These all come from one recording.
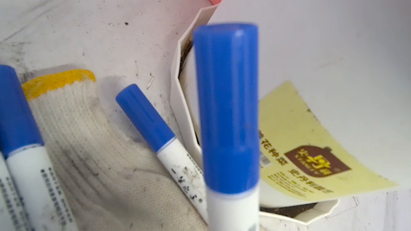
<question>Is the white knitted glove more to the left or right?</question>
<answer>left</answer>
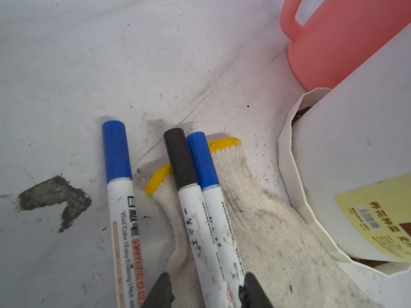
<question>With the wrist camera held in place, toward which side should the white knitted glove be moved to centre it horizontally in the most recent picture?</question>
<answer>left</answer>
